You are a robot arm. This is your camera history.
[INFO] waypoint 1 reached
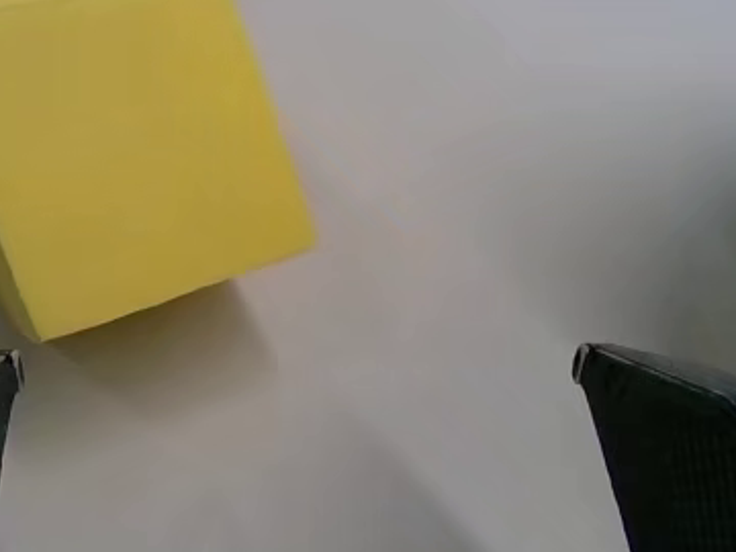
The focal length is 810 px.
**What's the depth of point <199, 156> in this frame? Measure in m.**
0.124 m

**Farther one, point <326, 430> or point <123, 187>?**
Point <326, 430>

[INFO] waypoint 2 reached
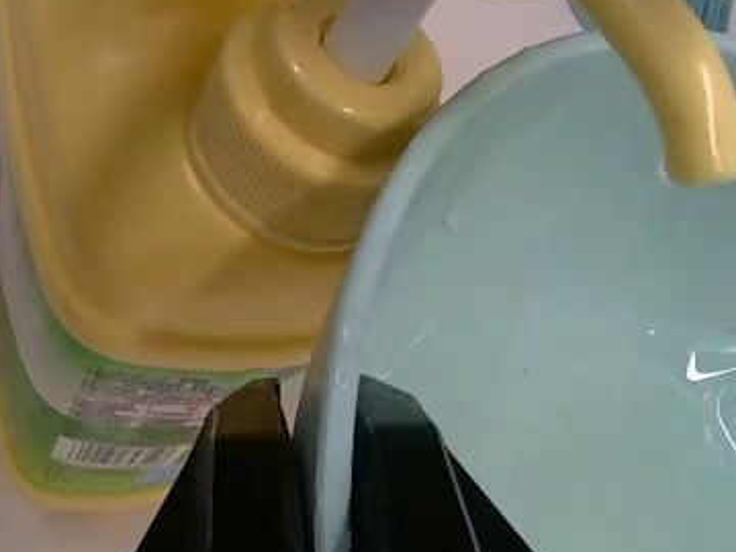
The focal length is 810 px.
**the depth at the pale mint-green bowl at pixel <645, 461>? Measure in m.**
0.141 m

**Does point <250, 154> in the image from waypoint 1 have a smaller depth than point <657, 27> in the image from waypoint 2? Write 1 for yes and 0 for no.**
0

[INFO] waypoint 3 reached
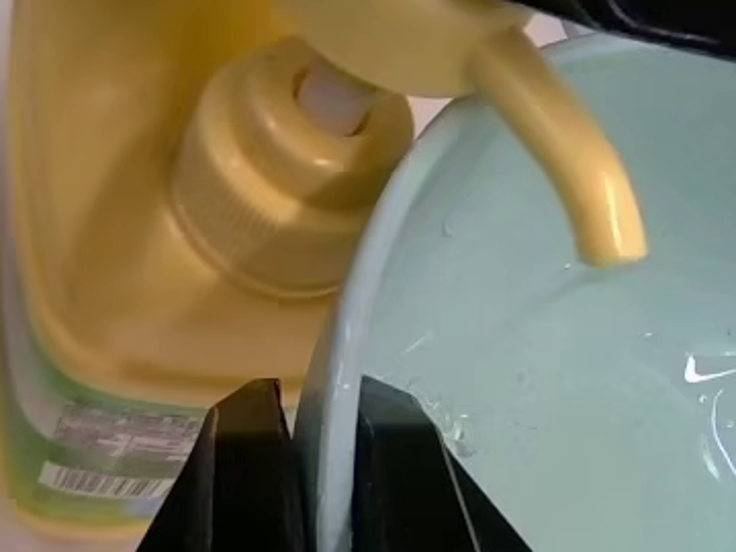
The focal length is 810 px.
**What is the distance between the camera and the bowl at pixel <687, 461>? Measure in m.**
0.140 m

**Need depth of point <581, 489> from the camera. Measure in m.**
0.130 m

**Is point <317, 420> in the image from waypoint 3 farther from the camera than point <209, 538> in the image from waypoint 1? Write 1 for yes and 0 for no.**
0

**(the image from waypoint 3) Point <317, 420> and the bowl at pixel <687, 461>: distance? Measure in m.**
0.091 m

